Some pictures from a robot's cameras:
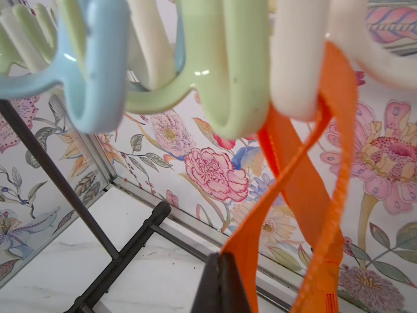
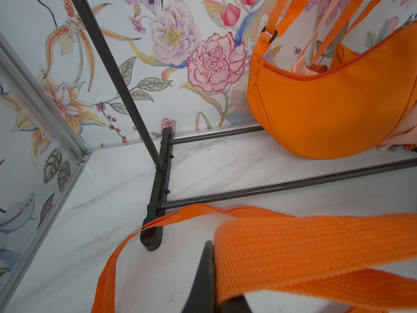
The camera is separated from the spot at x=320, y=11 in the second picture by 0.389 m.
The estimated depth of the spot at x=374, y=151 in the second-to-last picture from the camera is 0.263 m.
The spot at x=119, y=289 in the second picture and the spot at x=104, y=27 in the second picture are 0.460 m apart.
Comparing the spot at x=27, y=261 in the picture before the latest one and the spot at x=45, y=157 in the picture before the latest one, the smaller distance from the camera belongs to the spot at x=45, y=157 in the picture before the latest one.
